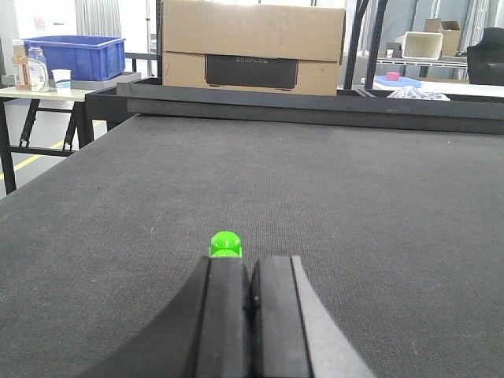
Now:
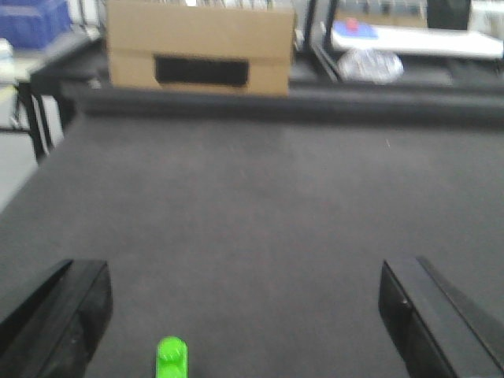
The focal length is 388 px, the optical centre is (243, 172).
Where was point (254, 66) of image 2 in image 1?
[303, 68]
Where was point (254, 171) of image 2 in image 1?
[306, 153]
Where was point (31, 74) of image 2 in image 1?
[87, 94]
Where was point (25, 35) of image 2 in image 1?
[85, 66]
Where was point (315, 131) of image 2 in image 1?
[367, 132]
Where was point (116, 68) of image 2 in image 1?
[169, 71]
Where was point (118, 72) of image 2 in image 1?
[170, 73]
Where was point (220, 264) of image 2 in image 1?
[275, 212]
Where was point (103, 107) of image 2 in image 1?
[153, 108]
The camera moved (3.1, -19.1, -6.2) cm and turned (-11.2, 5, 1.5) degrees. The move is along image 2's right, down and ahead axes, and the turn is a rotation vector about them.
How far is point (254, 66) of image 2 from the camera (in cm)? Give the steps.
Match in image 1: (303, 68)
Lens distortion: small
With the camera's turn undone = (303, 68) rotated by (11.2, -5, -1.5) degrees = (268, -19)
Shift in y = -19 - 66 = -85 px
Pixels from centre = -19 - 172 = -191 px
Depth = (focal length × move down - pixels from centre × move ahead) / shift = (388 × (-19.1) - (-191) × (-6.2)) / (-85) = (-7410.8 - 1184.2) / (-85) = -8595 / (-85) = 101.1 cm
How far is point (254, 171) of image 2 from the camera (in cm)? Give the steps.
Match in image 1: (306, 153)
Lens distortion: small
With the camera's turn undone = (306, 153) rotated by (11.2, -5, -1.5) degrees = (271, 75)
Shift in y = 75 - 171 = -96 px
Pixels from centre = 75 - 172 = -97 px
Depth = (focal length × move down - pixels from centre × move ahead) / shift = (388 × (-19.1) - (-97) × (-6.2)) / (-96) = (-7410.8 - 601.4) / (-96) = -8012.2 / (-96) = 83.5 cm
